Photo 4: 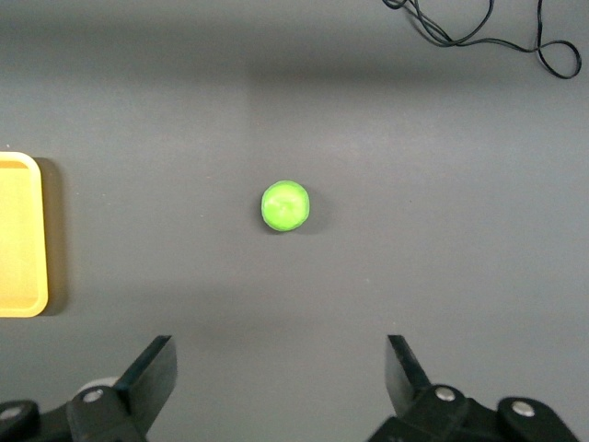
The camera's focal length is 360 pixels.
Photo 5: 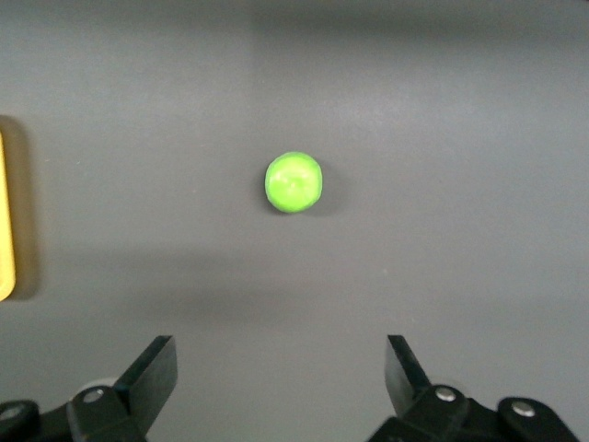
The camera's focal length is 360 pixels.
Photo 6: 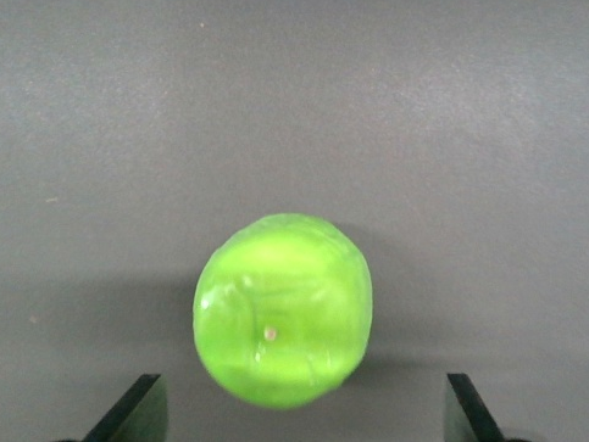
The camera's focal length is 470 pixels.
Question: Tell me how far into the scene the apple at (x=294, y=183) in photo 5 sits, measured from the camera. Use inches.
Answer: approx. 15.8 inches

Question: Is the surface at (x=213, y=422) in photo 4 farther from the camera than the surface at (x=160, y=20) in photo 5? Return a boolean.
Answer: true

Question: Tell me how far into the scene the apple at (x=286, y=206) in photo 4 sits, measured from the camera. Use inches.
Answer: approx. 19.3 inches

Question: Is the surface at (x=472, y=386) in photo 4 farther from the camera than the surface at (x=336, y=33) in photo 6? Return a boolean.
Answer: true

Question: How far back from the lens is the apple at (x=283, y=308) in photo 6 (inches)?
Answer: approx. 5.5 inches

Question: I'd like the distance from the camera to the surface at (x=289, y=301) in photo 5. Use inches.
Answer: approx. 20.2 inches

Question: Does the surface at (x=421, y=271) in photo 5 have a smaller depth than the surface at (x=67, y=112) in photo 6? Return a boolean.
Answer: false

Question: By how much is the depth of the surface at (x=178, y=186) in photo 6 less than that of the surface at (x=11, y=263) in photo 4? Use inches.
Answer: 14.1 inches

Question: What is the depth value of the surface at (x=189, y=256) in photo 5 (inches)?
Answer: approx. 19.9 inches

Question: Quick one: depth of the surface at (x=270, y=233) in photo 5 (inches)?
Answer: approx. 19.6 inches

